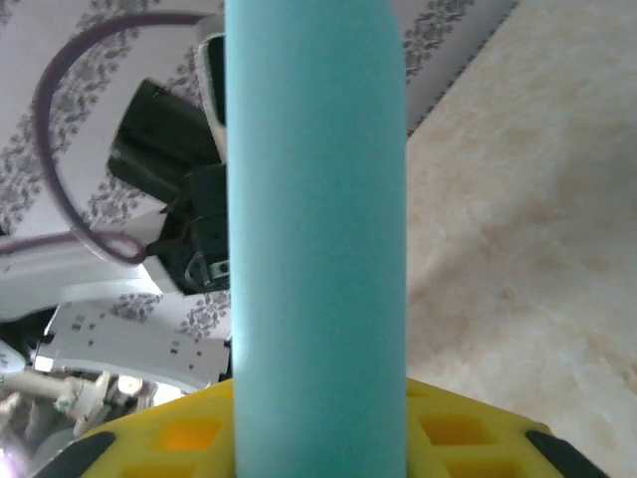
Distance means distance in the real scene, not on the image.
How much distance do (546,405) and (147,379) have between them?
0.400m

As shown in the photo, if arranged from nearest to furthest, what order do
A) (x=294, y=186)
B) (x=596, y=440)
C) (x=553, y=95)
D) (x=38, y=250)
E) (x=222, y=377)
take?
(x=294, y=186), (x=596, y=440), (x=38, y=250), (x=222, y=377), (x=553, y=95)

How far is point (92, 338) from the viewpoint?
0.406 meters

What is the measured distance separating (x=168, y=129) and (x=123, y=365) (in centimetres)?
28.8

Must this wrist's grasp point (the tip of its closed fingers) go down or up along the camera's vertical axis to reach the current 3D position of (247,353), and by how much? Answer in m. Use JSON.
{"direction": "up", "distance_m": 0.020}

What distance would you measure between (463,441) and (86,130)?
643 millimetres

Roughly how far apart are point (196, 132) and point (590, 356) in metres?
0.361

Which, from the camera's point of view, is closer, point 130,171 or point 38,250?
point 130,171

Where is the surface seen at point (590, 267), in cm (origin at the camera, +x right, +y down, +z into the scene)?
(25.5, 2.3, 36.4)

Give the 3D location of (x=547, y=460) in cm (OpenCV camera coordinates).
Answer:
(3.3, 3.2, 5.6)

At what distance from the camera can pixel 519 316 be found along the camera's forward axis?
394 mm

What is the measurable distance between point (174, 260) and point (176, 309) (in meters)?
0.542

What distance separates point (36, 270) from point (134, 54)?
0.363 m

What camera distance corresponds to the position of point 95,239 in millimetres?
310

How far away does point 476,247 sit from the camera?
0.477 metres

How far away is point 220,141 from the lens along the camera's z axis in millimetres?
257

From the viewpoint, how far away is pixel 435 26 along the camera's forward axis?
2.323 feet

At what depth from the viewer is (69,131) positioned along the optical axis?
55.8cm

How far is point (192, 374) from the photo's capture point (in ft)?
1.492

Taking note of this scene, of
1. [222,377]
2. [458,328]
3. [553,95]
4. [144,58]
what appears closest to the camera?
[458,328]

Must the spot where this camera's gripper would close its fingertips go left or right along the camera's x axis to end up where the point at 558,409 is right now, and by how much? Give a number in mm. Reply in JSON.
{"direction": "right", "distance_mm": 202}

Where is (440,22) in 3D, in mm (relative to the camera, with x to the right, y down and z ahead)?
(222, -403, 708)

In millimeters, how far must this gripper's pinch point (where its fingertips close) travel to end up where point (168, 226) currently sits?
260

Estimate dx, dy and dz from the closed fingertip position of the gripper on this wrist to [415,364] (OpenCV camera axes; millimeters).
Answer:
(113, 108, 366)

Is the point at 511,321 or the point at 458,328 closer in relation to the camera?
the point at 511,321

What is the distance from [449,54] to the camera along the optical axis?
73.5cm

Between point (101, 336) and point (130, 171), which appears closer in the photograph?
point (130, 171)
